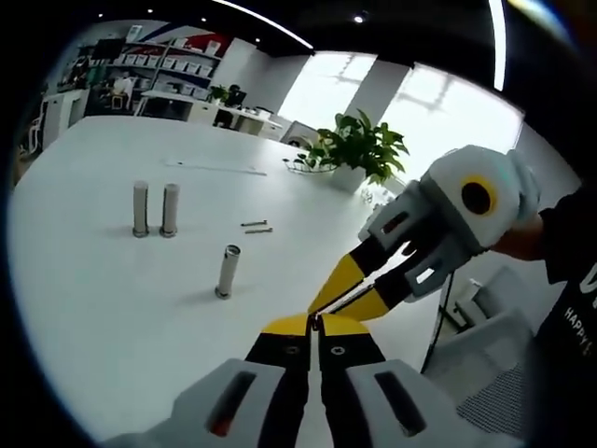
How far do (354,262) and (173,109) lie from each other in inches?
161.18

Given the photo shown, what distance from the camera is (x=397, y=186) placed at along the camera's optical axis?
2.278 metres

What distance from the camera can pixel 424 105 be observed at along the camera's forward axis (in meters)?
1.901

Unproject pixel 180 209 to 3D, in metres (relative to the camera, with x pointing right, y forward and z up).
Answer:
(-0.203, 0.260, 0.029)

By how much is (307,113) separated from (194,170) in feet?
11.650

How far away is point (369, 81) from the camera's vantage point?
2319 millimetres

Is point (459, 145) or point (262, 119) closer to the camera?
point (459, 145)

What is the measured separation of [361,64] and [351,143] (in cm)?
314.5

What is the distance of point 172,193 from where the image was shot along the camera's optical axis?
0.599 feet

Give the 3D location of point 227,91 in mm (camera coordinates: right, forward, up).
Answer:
(-1343, 2418, 2184)

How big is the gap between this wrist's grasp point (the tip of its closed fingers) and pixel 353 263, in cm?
4.5

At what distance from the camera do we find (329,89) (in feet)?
9.691

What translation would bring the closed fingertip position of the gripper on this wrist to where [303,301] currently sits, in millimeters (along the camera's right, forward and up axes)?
(-12, 119, -34)

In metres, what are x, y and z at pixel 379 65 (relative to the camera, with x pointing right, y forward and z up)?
(1.066, 2.177, 2.529)

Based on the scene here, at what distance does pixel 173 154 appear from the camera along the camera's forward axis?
397mm

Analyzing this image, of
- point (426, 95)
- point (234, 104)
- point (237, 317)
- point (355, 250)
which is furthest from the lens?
point (234, 104)

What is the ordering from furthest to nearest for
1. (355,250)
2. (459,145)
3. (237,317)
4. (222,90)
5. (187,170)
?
(222,90) → (459,145) → (187,170) → (237,317) → (355,250)

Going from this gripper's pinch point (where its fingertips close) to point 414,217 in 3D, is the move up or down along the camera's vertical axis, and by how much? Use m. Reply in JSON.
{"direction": "up", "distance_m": 0.066}

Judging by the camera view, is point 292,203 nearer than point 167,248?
No

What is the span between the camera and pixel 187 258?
0.658 feet

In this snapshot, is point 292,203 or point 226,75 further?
point 226,75

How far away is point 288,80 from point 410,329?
15.943 feet

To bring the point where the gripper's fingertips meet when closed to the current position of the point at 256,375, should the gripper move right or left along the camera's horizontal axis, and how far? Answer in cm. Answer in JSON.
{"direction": "left", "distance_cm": 2.2}

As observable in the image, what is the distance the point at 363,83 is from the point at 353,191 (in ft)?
8.711

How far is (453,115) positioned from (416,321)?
2.625 metres

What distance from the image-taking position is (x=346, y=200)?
2.420ft

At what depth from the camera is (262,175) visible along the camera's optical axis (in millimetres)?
547
